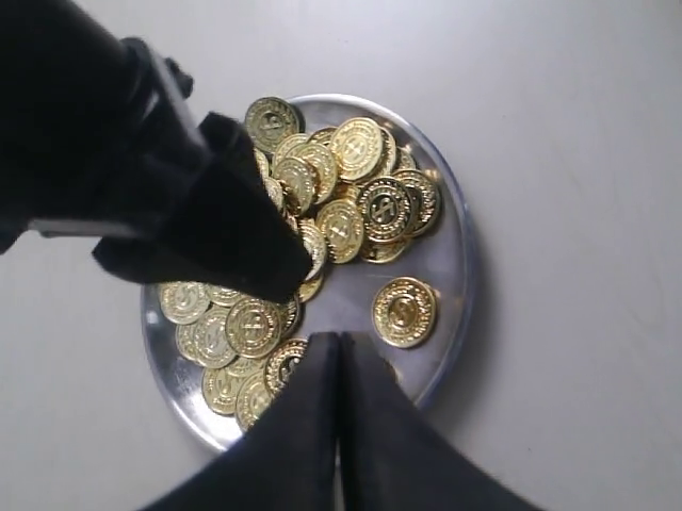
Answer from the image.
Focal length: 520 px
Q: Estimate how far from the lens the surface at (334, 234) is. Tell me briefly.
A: The surface at (334, 234) has a depth from the camera of 285 millimeters.
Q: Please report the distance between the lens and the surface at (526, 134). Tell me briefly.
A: Measured from the camera, the surface at (526, 134) is 257 millimeters away.
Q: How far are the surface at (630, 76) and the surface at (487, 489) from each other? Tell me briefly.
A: The real-world distance between the surface at (630, 76) and the surface at (487, 489) is approximately 237 millimeters.
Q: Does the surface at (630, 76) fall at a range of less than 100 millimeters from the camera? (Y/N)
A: N
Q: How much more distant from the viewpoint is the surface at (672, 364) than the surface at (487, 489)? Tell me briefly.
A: The difference in camera distance, the surface at (672, 364) minus the surface at (487, 489), is 146 millimeters.
